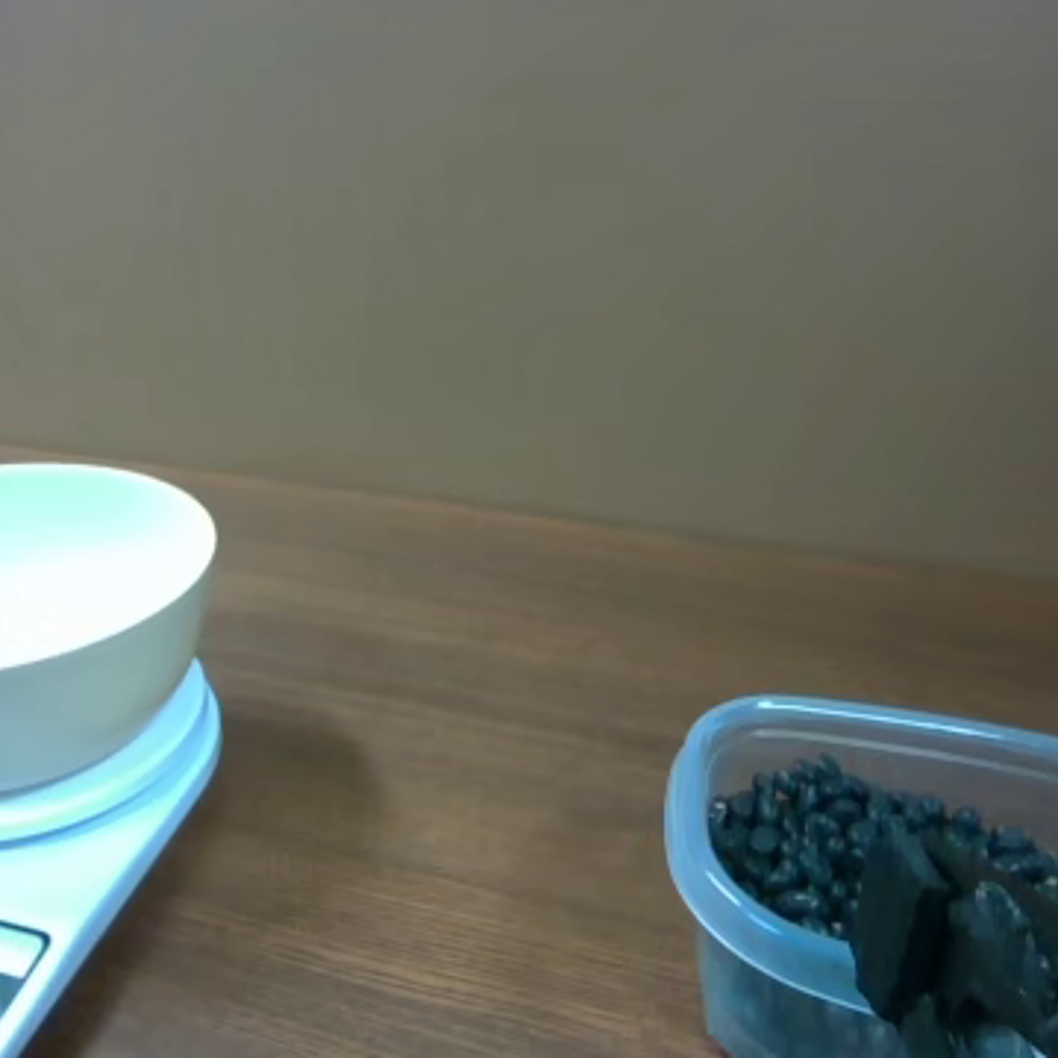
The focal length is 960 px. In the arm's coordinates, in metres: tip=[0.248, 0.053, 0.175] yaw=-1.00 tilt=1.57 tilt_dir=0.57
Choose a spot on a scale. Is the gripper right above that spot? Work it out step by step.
Scale: at (66, 839)
Where the gripper would land: below the picture
Gap right in the picture ~ -0.118 m
Gap up in the picture ~ 0.177 m
Picture right, in the arm's axes = (cos(yaw), sin(yaw)) = (cos(-1.00), sin(-1.00)) = (0.540, -0.841)
Picture up, in the arm's axes = (-sin(yaw), cos(yaw)) = (0.841, 0.540)
Move = gap right * picture right + gap up * picture up = -0.118 * (0.540, -0.841) + 0.177 * (0.841, 0.540) = (0.085, 0.195) m
Target = tip + move = (0.248, 0.053) + (0.085, 0.195) = (0.333, 0.248) m
Length of the move = sqrt(0.085**2 + 0.195**2) = 0.213 m
Lined up (within 0.02 m)? 0.213 >= 0.02, so no
